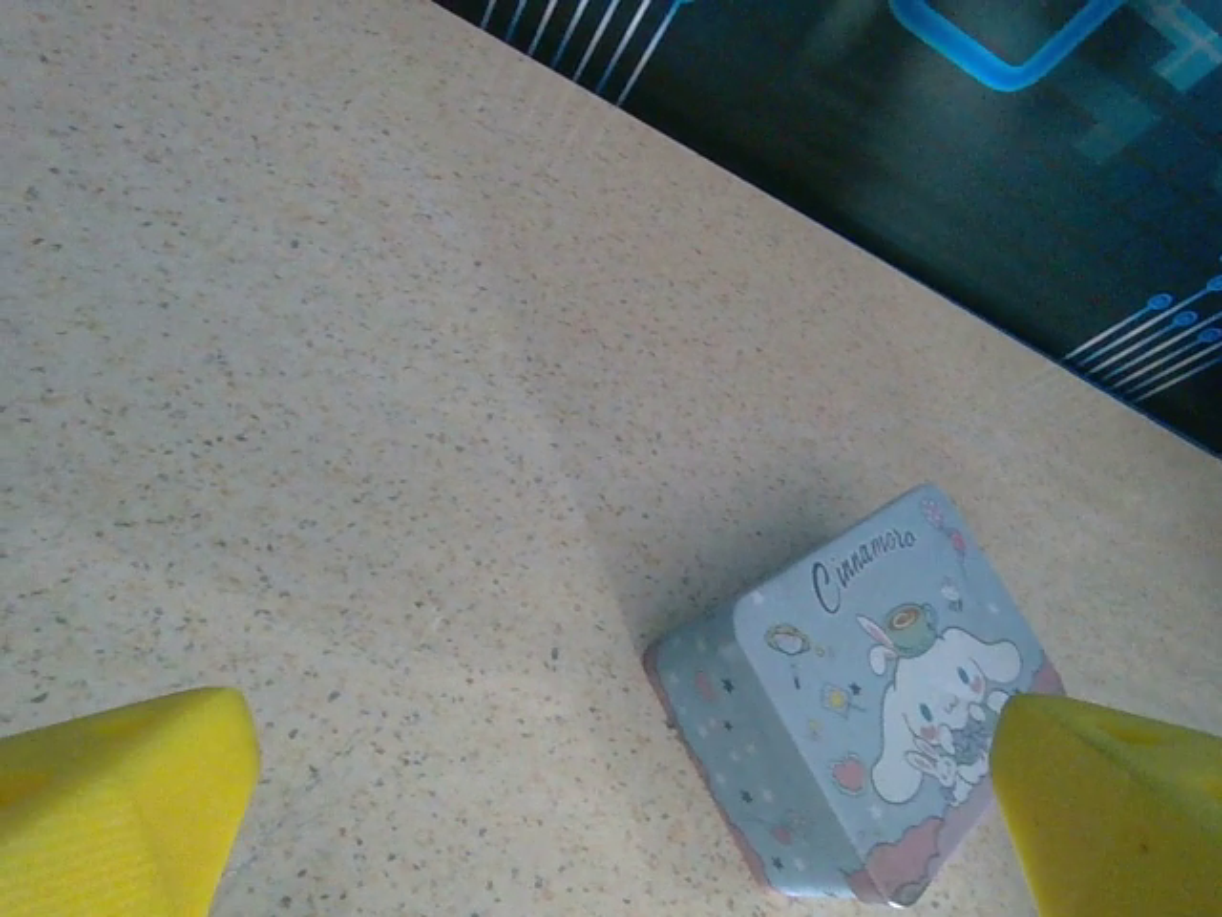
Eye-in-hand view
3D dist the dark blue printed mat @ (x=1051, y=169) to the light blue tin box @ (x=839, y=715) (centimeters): 49.0
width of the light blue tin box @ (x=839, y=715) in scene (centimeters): 12.6
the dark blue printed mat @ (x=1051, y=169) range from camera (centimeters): 56.7
